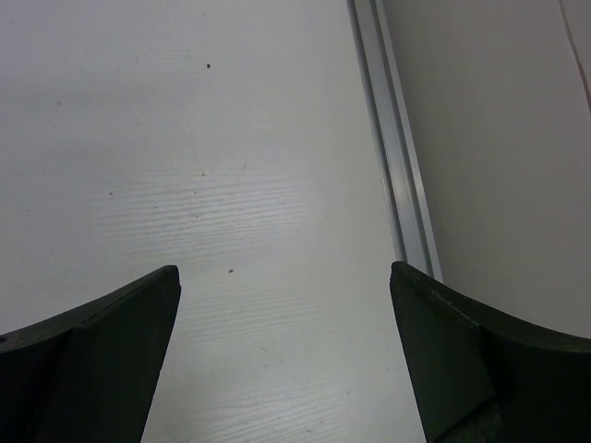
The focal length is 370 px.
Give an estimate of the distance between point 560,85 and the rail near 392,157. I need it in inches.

6.2 in

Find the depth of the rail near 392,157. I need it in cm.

39.7 cm

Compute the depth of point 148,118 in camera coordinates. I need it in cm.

30.9 cm

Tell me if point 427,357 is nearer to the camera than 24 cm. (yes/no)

yes

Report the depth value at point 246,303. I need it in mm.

307 mm

